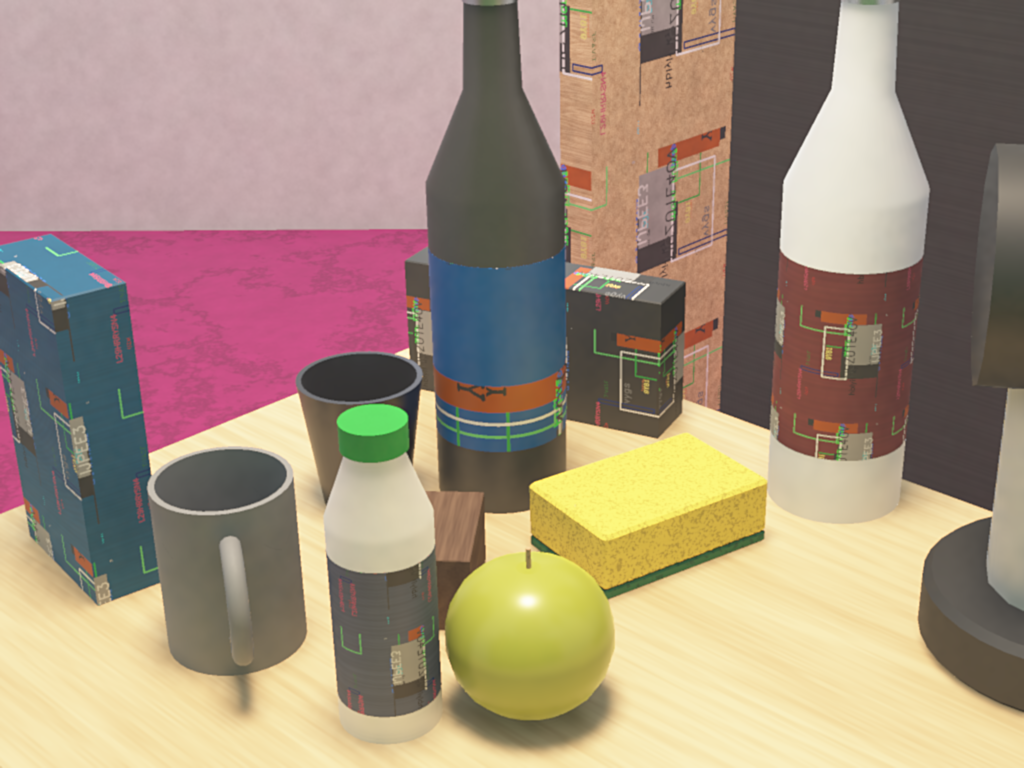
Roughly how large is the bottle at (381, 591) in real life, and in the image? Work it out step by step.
Real size ≈ 15.7 cm
Endpoints: (372, 404), (390, 743)
Apparent size = √((390 - 372)² + (743 - 404)²) = 339 px
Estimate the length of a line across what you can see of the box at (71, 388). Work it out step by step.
Real size ≈ 19.6 cm
Endpoints: (51, 234), (100, 604)
Apparent size = √((100 - 51)² + (604 - 234)²) = 373 px
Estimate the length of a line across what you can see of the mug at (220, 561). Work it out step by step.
Real size ≈ 6.7 cm
Endpoints: (158, 569), (299, 552)
Apparent size = √((299 - 158)² + (569 - 552)²) = 142 px
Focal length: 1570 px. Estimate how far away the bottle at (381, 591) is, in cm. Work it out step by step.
Distance = focal length × real size / apparent size = 1570 × 15.7 / 339 = 72.7 cm
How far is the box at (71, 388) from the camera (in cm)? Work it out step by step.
Distance = focal length × real size / apparent size = 1570 × 19.6 / 373 = 82.5 cm
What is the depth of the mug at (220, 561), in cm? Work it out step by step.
Distance = focal length × real size / apparent size = 1570 × 6.7 / 142 = 74.1 cm
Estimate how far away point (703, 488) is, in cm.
83.9
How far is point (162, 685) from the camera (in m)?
0.752
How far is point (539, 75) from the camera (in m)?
4.014
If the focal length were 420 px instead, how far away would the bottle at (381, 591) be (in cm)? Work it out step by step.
Distance = focal length × real size / apparent size = 420 × 15.7 / 339 = 19.5 cm
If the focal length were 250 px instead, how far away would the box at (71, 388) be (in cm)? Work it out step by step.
Distance = focal length × real size / apparent size = 250 × 19.6 / 373 = 13.1 cm
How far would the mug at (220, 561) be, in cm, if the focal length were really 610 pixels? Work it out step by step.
Distance = focal length × real size / apparent size = 610 × 6.7 / 142 = 28.8 cm
